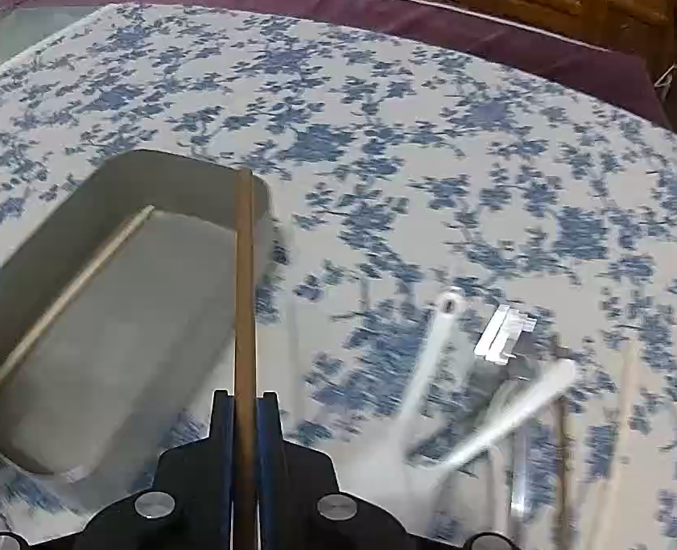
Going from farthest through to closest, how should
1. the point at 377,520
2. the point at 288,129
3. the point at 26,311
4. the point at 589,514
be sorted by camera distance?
1. the point at 288,129
2. the point at 26,311
3. the point at 589,514
4. the point at 377,520

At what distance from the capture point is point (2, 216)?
334mm

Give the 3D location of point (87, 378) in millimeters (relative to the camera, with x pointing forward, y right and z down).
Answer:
(252, -141, 59)

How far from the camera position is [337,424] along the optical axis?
0.251 metres

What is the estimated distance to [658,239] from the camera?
0.377m

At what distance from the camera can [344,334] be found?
0.289 m

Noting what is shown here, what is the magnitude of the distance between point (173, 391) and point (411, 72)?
44.5 centimetres

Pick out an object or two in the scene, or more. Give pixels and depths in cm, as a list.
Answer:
- tray [53,258]: 27.3 cm

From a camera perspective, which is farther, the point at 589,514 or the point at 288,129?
the point at 288,129

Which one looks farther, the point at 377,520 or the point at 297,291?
the point at 297,291

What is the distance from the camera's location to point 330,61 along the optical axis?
1.725 feet

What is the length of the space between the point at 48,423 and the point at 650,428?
14.23 inches

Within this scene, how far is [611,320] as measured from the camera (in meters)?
0.313

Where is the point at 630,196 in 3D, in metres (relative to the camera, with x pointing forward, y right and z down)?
(0.413, 0.285, -0.075)

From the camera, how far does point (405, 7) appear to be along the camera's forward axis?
3.266 feet

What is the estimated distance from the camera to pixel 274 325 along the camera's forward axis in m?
0.289

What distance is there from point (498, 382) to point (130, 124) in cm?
38.5

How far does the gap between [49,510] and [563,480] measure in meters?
0.273
